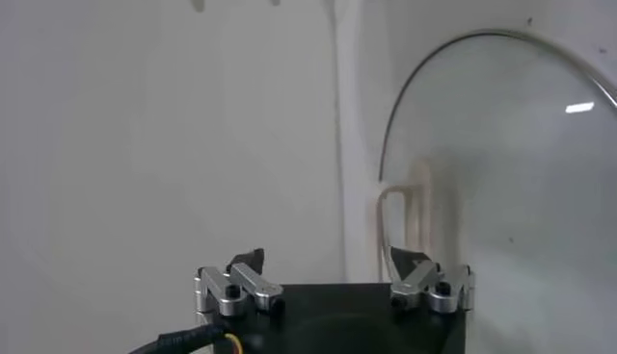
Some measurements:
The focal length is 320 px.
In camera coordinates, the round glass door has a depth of 0.185 m.
